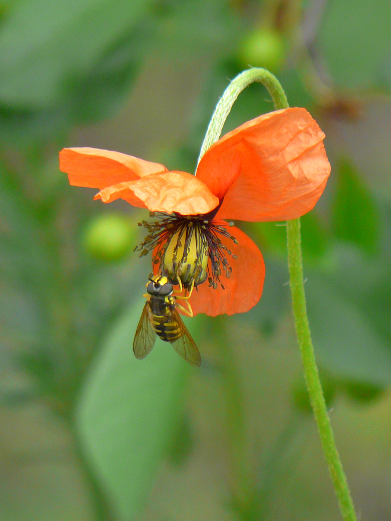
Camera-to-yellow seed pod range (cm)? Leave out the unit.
16.1
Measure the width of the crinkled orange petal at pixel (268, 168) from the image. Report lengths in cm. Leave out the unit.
2.0
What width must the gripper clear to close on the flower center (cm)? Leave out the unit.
2.0
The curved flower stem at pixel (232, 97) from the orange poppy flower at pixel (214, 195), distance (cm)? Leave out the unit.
1.8
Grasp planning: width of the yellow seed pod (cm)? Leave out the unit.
0.8
